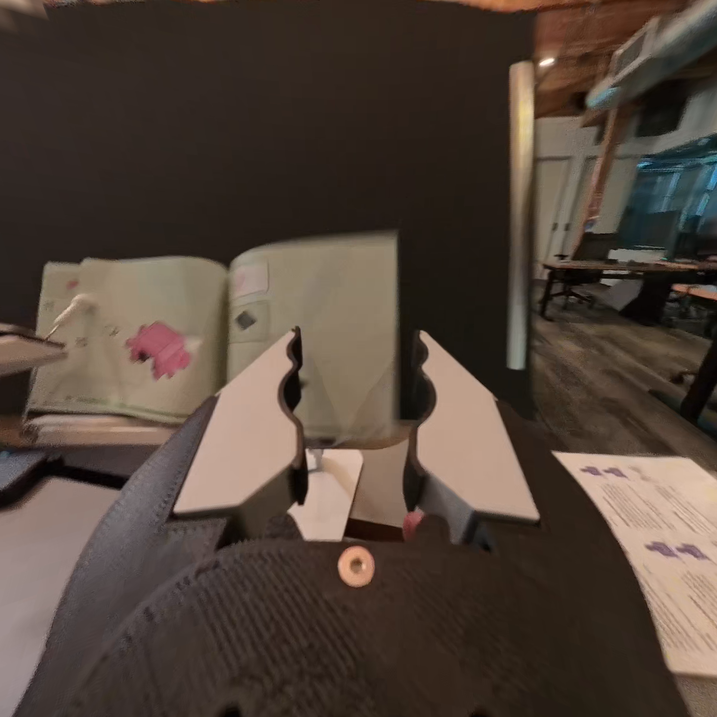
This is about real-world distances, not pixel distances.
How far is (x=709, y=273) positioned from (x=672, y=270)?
1.751m

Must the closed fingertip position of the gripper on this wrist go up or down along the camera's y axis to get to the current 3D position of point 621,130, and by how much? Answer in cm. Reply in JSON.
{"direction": "up", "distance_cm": 359.9}

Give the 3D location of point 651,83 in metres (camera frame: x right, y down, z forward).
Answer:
(3.354, -3.158, 3.449)

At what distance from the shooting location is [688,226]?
4301mm

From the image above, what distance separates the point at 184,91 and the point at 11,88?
12.6 cm

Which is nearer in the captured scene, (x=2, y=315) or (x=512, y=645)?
(x=512, y=645)

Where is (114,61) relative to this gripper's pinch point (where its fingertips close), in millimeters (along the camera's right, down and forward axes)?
(-170, -193, 57)

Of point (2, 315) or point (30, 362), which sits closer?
point (30, 362)

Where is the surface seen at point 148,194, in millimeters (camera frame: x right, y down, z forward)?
(-147, -115, 210)

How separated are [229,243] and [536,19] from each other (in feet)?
0.869

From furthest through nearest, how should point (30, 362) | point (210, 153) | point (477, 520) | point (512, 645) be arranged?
point (210, 153)
point (30, 362)
point (477, 520)
point (512, 645)

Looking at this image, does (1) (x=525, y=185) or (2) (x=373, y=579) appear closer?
(2) (x=373, y=579)

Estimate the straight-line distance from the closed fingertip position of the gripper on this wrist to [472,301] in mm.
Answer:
99

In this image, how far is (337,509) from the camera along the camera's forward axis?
1.004 feet

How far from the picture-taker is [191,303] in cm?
20.2

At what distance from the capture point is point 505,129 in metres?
0.203

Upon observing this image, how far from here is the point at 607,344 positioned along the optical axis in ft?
9.455

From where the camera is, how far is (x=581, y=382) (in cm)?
212.9

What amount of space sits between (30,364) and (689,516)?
56.6 centimetres

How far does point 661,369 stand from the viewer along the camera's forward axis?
2.364m

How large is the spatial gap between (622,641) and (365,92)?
276 mm

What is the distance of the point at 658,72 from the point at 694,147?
2.399 metres

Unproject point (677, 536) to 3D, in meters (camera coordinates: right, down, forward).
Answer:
(0.301, 0.168, 0.284)

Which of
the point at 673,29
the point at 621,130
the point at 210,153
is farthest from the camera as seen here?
the point at 621,130

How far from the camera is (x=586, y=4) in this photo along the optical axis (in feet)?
11.099

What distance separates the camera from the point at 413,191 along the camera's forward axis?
0.671 ft

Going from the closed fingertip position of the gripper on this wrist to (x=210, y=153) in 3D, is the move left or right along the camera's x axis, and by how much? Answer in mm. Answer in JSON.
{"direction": "left", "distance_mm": 102}
